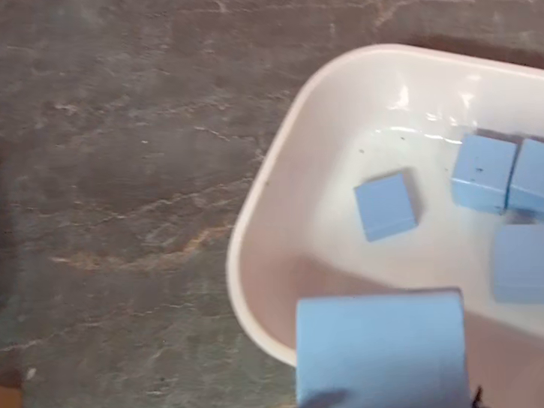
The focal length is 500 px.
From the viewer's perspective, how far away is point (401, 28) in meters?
0.353

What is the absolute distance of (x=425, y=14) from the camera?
0.350 meters

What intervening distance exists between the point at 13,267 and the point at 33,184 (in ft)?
0.189

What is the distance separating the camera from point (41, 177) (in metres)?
0.408

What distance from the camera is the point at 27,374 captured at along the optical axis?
34.4 centimetres

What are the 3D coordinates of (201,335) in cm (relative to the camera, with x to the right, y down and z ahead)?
(-3.7, 7.0, 31.4)

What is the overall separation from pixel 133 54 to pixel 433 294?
392 millimetres

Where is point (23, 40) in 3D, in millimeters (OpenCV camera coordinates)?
(-209, -135, 484)

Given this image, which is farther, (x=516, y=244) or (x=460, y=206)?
(x=460, y=206)

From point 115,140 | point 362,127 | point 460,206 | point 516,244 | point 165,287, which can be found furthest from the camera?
point 115,140

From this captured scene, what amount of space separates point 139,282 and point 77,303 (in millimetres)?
40

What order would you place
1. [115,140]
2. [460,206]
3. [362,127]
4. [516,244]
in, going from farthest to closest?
[115,140]
[362,127]
[460,206]
[516,244]

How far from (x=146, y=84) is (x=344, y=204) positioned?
0.194 m

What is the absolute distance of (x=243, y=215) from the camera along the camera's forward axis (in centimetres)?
25.7

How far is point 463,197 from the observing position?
272 millimetres

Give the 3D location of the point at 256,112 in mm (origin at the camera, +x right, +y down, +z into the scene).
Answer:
(-8, -61, 366)

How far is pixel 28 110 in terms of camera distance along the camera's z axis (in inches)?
17.47

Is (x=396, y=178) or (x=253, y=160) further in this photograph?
(x=253, y=160)

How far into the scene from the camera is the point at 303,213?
29.8 cm

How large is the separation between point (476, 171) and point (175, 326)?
0.635 feet

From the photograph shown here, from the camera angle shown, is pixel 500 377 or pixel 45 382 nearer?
pixel 500 377

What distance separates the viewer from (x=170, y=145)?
380mm

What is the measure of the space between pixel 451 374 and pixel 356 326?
1.8 cm
